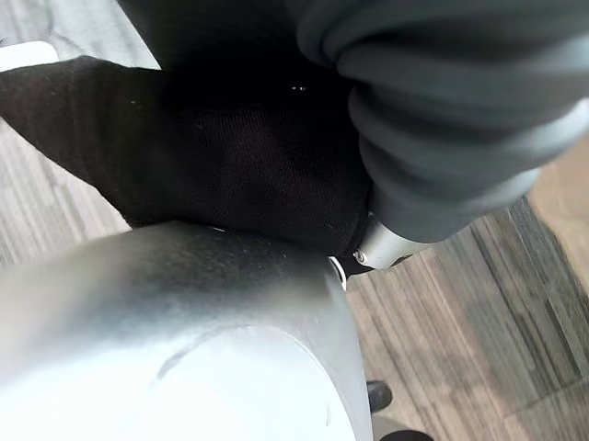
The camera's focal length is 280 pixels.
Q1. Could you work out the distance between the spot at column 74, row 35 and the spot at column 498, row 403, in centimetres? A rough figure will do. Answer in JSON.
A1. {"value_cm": 137}

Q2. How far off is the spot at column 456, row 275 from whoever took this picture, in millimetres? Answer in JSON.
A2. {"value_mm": 670}

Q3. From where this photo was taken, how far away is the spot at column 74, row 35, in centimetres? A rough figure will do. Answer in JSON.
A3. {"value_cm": 68}

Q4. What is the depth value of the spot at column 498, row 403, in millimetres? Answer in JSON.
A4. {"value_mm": 671}

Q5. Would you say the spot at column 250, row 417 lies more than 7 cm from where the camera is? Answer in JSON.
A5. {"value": true}

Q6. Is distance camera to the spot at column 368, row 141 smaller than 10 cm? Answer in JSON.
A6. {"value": true}

